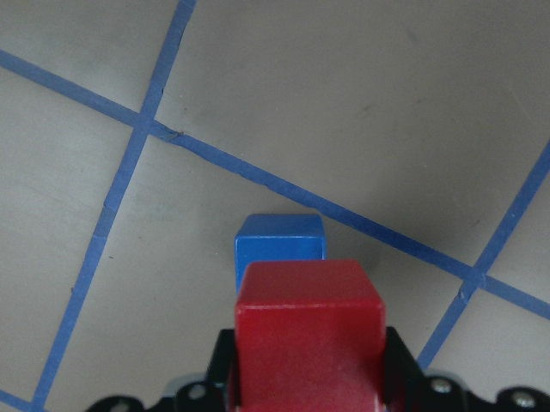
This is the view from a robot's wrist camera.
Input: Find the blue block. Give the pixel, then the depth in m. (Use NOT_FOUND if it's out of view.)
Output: (280, 246), 0.21 meters
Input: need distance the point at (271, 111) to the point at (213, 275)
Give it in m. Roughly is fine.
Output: 0.12 meters
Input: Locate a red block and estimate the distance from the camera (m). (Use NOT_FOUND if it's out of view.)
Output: (309, 327), 0.13 meters
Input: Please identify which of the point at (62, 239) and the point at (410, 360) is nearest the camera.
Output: The point at (410, 360)
